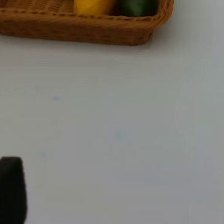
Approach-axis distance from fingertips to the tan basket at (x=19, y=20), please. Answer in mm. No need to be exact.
397
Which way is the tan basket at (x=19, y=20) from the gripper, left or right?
left
